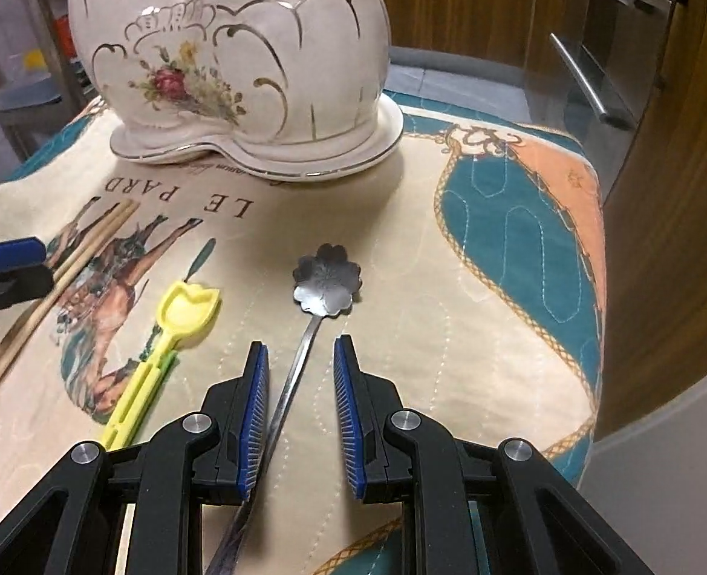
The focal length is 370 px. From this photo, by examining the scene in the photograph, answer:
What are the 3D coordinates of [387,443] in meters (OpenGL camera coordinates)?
(0.009, -0.036, -0.080)

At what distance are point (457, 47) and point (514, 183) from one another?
4.888 ft

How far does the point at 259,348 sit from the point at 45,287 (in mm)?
119

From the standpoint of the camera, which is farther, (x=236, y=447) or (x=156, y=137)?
(x=156, y=137)

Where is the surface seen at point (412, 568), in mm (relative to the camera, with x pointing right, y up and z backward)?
(12, -49, -51)

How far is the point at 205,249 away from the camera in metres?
0.163

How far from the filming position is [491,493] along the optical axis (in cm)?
7.1

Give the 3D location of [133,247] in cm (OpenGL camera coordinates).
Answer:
(-11.1, 1.9, -16.4)

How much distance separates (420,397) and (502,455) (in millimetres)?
51

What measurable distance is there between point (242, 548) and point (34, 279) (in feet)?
0.488

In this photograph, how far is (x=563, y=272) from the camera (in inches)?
5.93

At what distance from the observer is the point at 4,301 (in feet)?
0.368

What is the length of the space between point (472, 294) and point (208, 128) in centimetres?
15.2

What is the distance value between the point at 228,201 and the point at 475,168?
5.35 inches

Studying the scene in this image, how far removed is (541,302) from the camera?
0.469 feet

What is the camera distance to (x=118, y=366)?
12.6 cm

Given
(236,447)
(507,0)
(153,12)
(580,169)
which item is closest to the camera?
(236,447)

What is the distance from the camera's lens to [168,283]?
0.151 m

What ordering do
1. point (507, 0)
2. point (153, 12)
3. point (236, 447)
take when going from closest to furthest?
point (236, 447)
point (153, 12)
point (507, 0)

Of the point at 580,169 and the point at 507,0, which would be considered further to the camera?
the point at 507,0

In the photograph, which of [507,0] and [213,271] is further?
[507,0]

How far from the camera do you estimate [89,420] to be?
0.112 meters

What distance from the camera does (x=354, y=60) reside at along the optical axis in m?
0.126
